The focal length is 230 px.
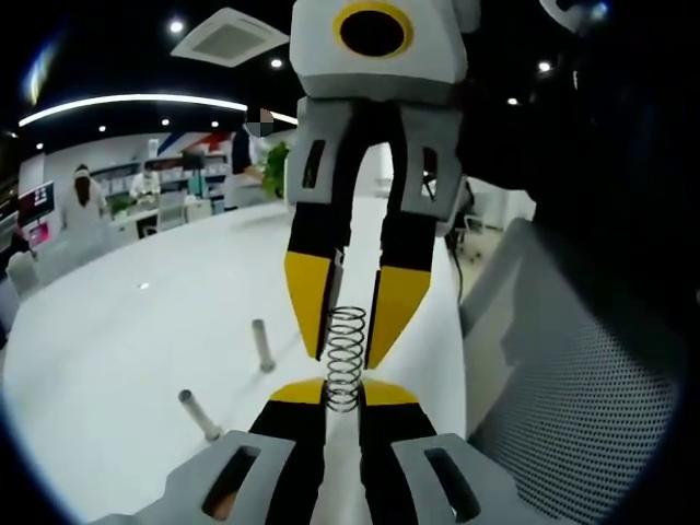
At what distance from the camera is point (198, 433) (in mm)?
127

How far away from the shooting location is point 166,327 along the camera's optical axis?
0.819ft

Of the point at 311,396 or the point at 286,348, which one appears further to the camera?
the point at 286,348

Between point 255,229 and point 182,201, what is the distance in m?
2.526

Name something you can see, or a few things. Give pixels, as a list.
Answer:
- spring (347, 354)
- mesh chair (569, 361)

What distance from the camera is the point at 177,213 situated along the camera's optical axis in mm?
2330

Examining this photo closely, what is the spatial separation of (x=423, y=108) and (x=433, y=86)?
16 millimetres

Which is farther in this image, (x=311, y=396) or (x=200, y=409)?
(x=200, y=409)

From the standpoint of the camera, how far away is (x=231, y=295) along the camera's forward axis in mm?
350

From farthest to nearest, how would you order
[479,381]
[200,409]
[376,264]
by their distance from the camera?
1. [376,264]
2. [479,381]
3. [200,409]

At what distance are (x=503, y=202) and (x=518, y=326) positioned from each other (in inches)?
158.31

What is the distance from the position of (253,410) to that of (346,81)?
0.239 metres

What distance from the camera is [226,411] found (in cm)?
15.6

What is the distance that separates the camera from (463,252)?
9.374 feet

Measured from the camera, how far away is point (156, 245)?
0.652 meters

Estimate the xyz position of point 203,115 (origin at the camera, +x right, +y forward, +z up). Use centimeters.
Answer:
(-297.2, 325.3, 320.6)

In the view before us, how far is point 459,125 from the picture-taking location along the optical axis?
0.087 metres

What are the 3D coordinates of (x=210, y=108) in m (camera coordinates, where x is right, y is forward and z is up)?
(-2.852, 3.261, 3.358)
